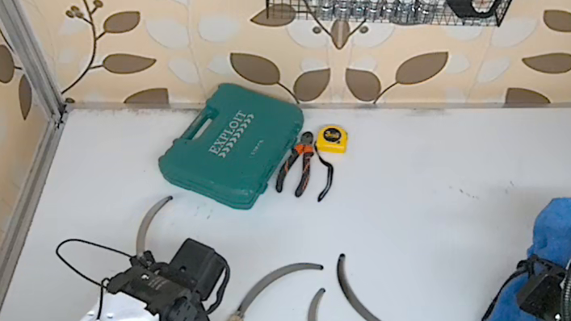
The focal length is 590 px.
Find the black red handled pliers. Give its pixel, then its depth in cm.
(305, 149), 114.4 cm
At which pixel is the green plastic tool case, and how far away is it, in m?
(237, 148), 1.093 m
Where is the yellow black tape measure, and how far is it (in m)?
(333, 139), 1.155 m
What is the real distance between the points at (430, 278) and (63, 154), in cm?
73.7
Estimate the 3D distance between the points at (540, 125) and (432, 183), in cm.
28.9
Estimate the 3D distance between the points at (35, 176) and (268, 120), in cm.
48.1
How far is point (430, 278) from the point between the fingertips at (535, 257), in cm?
17.3
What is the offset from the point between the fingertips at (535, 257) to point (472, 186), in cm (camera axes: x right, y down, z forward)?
-2.2, -9.5, 24.5
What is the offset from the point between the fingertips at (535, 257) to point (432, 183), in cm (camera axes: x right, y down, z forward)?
-9.4, -10.0, 25.1
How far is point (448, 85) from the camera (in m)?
1.209
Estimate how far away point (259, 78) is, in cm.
121.2
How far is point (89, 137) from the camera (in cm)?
120.4
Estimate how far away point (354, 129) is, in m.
1.202
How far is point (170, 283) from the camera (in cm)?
63.3
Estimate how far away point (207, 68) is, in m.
1.193
